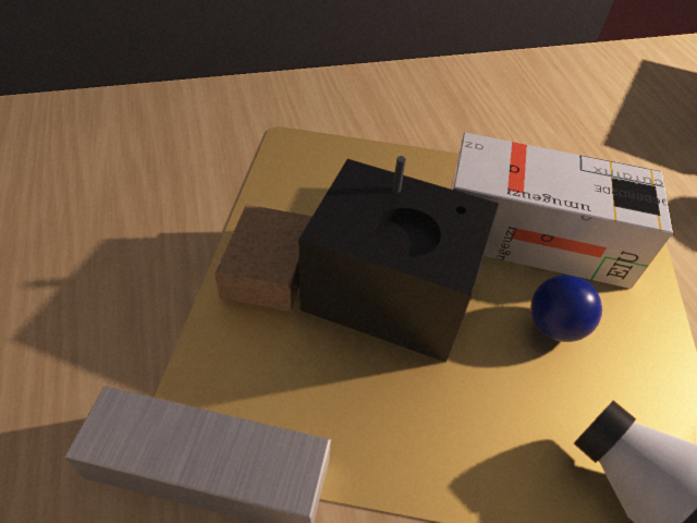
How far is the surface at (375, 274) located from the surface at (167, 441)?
Roughly 0.128 m.

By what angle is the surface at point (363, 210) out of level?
Roughly 0°.

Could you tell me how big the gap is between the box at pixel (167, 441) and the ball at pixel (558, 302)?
Roughly 0.143 m.

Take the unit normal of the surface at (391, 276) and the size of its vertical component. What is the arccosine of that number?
Roughly 90°.

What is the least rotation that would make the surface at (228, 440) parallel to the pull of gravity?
Roughly 90°.

